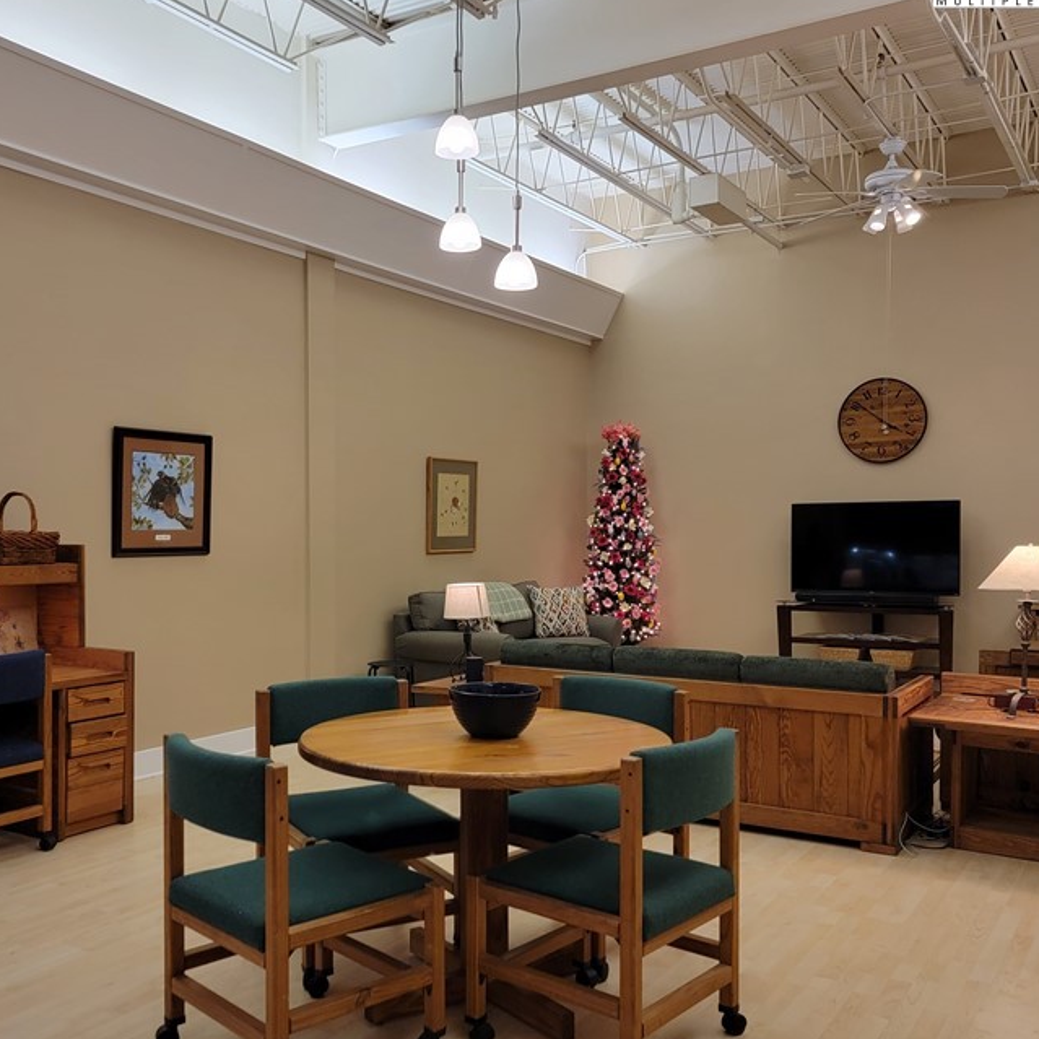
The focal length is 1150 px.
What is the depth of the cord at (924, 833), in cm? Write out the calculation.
Edges: (902, 839), (951, 839)
Real span: about 21.0 cm
Span in pixels = 951 - 902 = 49 px
Depth = focal length * real span / span in pixels = 1150 * 21.0 / 49 = 492.9 cm
